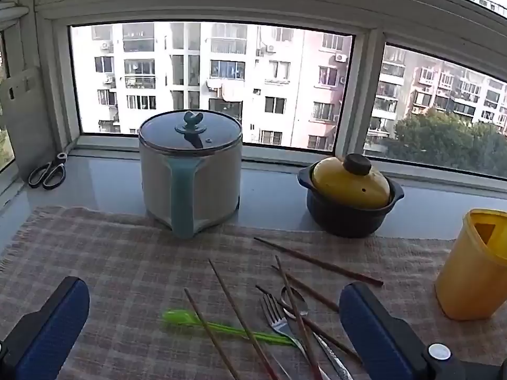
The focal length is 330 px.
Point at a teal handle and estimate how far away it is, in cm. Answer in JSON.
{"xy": [181, 167], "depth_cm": 43.7}
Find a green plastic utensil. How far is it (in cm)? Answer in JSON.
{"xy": [178, 317], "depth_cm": 37.5}
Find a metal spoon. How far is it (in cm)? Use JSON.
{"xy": [336, 362], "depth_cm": 33.3}
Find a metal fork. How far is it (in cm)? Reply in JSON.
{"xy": [272, 310], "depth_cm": 40.0}
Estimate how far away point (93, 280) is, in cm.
43.6
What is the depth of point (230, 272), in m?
0.46
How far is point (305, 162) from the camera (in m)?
0.71
